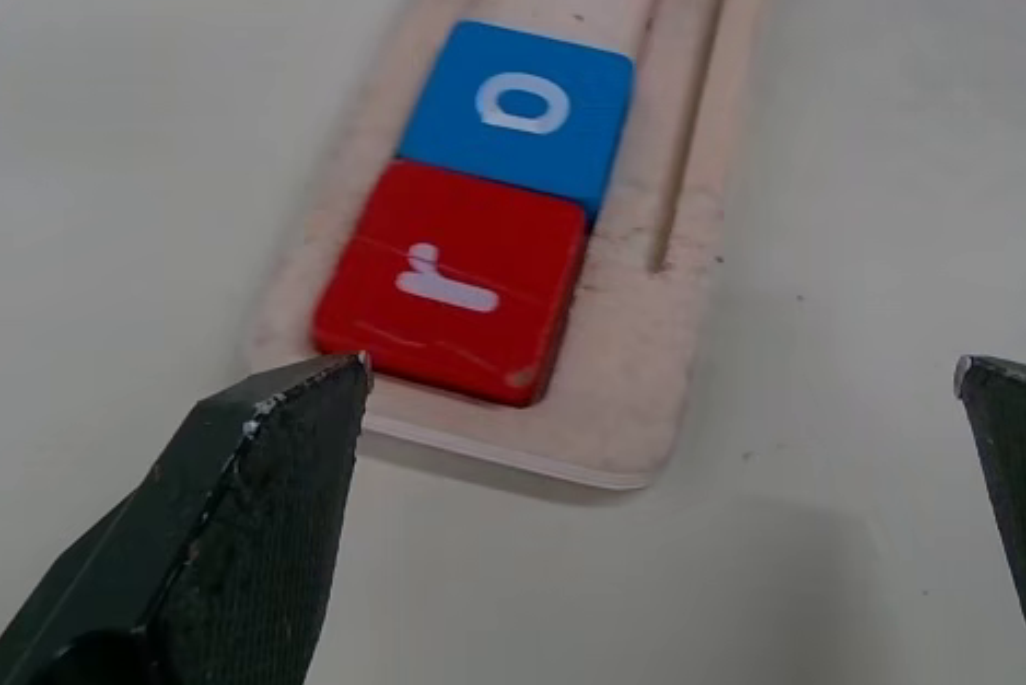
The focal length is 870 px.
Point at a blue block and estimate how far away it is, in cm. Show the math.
Pixel: (519, 108)
Edge pixels: (429, 78), (618, 141)
Apparent span = sqrt((618 - 429)^2 + (141 - 78)^2) = 199 px
Real span: about 3.4 cm
Distance = focal length * real span / apparent span = 870 * 3.4 / 199 = 14.9 cm
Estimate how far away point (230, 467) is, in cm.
6.7
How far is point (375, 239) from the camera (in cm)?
12.9
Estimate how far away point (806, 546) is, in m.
0.126
